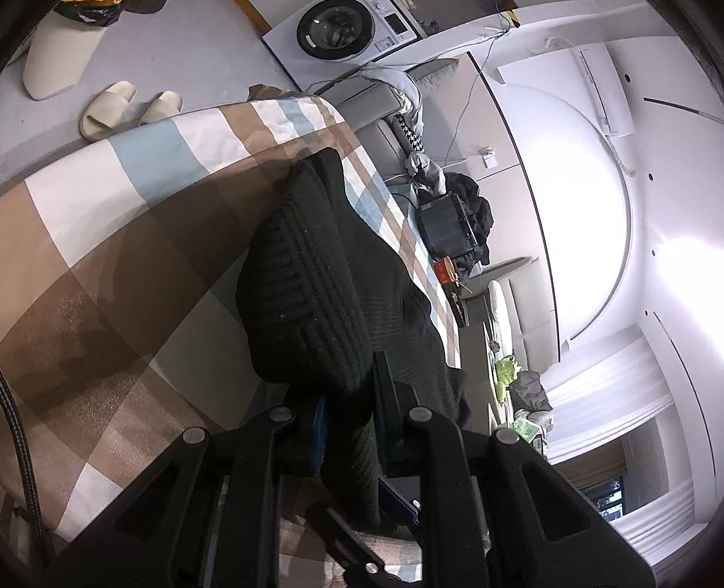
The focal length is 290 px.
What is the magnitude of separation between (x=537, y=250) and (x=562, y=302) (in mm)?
936

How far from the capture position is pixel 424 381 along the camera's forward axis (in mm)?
425

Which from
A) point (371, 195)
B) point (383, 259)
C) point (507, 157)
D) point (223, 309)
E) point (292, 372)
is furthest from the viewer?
point (507, 157)

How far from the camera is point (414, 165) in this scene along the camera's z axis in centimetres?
160.3

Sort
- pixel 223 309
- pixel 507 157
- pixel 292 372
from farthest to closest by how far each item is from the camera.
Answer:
pixel 507 157 > pixel 223 309 > pixel 292 372

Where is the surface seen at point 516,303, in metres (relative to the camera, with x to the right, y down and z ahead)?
(1.809, 0.121, 3.003)

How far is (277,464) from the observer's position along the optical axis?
0.065 metres

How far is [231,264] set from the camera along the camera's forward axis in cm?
20.5

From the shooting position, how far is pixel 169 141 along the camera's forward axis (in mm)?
171

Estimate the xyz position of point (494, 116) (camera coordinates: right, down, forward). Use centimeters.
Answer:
(118.8, -154.8, 196.7)

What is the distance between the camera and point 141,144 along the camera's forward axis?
14.6cm

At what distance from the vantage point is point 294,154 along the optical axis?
1.099ft

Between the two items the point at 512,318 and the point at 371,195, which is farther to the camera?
the point at 512,318

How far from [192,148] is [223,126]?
61 mm

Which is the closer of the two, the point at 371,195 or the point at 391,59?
the point at 371,195

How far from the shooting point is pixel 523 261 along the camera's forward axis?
2750 mm

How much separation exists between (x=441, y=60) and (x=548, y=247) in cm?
218.5

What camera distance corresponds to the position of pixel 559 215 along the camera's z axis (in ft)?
7.902

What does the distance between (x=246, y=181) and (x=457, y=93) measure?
2.466 meters

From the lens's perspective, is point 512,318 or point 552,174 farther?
point 512,318

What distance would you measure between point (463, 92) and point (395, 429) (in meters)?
2.651

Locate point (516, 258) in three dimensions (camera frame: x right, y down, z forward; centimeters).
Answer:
(166.6, -37.4, 274.6)

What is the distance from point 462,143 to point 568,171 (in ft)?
3.921
